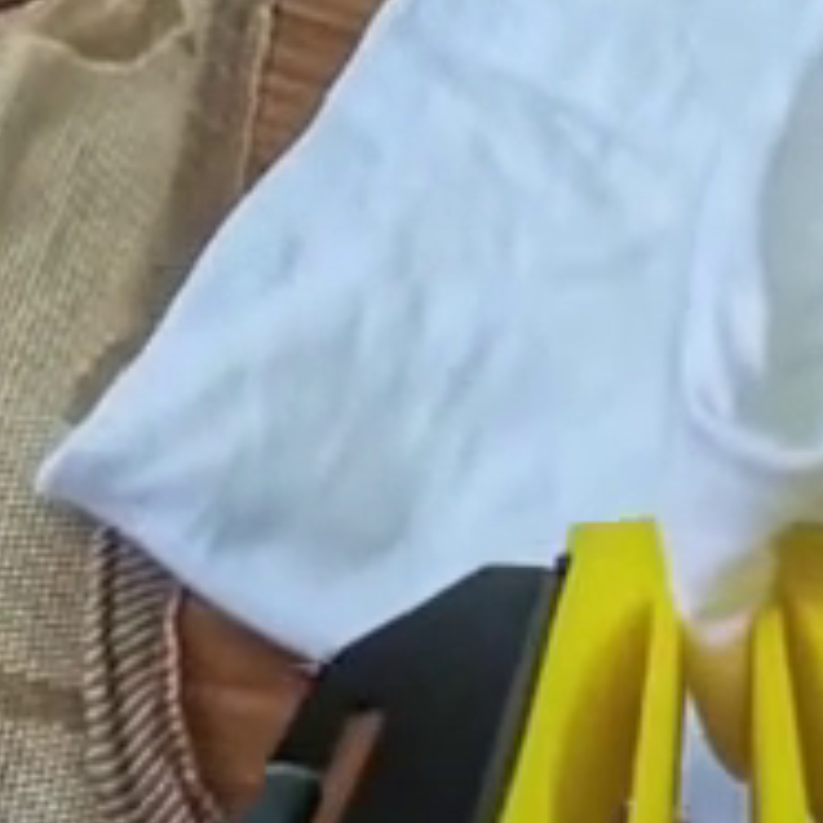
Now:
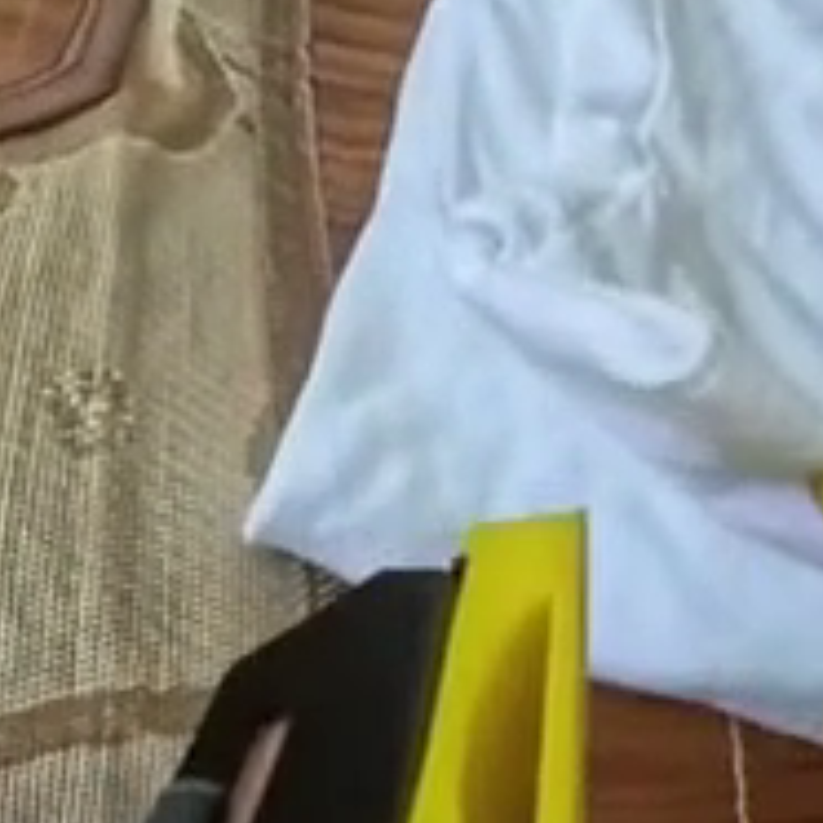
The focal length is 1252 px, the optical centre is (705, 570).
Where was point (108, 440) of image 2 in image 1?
out of view
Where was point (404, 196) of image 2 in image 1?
[339, 141]
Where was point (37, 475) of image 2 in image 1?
out of view
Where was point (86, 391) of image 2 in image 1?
out of view
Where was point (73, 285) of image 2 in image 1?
out of view
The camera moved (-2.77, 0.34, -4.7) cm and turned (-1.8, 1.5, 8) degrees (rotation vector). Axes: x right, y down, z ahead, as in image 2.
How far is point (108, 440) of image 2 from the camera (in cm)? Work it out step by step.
Same point in image 1: out of view, so can't triangulate
Depth by eye ≈ 23.3 cm
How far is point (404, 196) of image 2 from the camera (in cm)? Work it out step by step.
Same point in image 1: (339, 141)
Lens distortion: too large to triangulate
Depth by eye ≈ 30.0 cm
